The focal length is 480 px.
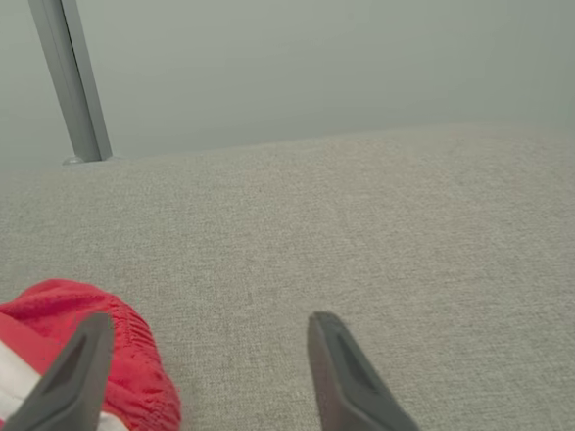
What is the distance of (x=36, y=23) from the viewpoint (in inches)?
24.37

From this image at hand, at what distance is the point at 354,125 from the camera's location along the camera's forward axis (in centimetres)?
75.0

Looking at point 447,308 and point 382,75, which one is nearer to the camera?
point 447,308

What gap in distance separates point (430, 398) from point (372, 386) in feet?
0.43

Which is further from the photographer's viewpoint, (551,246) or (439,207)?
(439,207)

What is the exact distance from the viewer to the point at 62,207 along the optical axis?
0.33m

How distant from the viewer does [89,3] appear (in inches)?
23.92

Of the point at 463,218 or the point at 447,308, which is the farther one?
the point at 463,218

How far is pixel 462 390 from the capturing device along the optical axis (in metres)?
0.21

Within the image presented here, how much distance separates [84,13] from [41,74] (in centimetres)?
10.9

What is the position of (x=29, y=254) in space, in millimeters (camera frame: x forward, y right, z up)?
(276, -158, -22)

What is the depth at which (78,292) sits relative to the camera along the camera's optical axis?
7.09 inches

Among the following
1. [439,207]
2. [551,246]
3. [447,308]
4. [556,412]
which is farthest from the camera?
[439,207]

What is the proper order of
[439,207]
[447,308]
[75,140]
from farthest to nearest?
[75,140] > [439,207] > [447,308]

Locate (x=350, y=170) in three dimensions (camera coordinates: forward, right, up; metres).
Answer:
(0.380, 0.044, 0.031)

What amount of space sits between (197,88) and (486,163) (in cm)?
42.1

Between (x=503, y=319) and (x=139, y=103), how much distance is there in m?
0.57

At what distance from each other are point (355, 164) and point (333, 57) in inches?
13.64

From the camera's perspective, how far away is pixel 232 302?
24.2 cm

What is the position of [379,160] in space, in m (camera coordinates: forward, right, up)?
(0.397, 0.068, 0.040)

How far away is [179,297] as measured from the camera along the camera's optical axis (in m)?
0.24

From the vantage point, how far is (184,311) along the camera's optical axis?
235 millimetres

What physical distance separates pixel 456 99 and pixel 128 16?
46.1 centimetres
